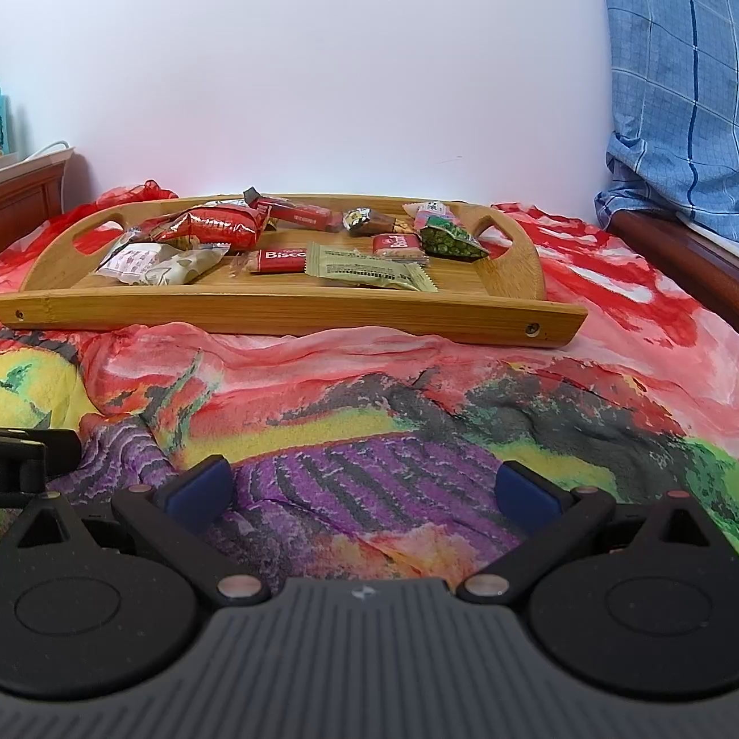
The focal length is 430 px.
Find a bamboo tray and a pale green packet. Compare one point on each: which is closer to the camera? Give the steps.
Bamboo tray: pixel (488, 301), depth ≈ 20.8 cm
Pale green packet: pixel (327, 262), depth ≈ 24.4 cm
Depths: 20.8 < 24.4
Closer: bamboo tray
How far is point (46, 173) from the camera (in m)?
0.511
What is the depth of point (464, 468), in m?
0.156
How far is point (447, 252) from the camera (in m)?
0.305
